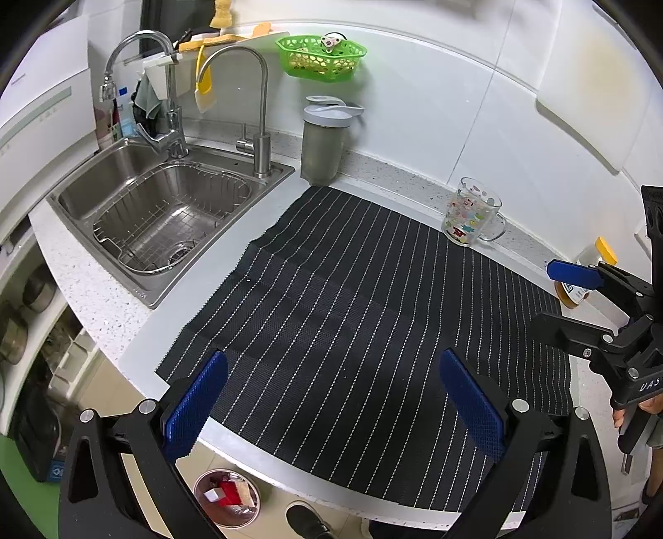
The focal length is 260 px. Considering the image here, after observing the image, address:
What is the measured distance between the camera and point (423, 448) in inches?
8.78

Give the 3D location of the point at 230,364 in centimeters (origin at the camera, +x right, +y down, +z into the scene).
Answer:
(-11.3, 9.0, 24.9)

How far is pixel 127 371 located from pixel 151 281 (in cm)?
13.3

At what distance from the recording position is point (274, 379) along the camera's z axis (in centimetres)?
24.9

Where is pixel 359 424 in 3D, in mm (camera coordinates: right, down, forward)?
(26, 149, 234)

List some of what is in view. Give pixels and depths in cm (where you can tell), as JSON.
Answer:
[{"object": "steel sink", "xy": [166, 216], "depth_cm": 54.1}, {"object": "grey lidded jug", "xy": [323, 141], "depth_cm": 40.2}, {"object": "green basket", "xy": [323, 56]}, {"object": "round bin", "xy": [227, 498]}, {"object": "black striped mat", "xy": [365, 315], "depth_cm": 31.4}, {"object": "printed glass mug", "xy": [473, 216]}]

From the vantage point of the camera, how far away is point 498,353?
12.14 inches

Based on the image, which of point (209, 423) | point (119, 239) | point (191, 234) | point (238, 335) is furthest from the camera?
point (191, 234)

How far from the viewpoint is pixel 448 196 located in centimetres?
45.9

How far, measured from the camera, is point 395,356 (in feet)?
0.947

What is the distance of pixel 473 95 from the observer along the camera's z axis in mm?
302

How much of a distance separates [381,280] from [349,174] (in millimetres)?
283

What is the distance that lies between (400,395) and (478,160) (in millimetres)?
428

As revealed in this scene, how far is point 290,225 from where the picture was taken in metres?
0.394

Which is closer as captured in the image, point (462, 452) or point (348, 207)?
point (462, 452)

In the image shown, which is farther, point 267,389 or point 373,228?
point 373,228

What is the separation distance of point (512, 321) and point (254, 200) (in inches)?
19.38

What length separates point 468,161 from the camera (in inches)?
15.68
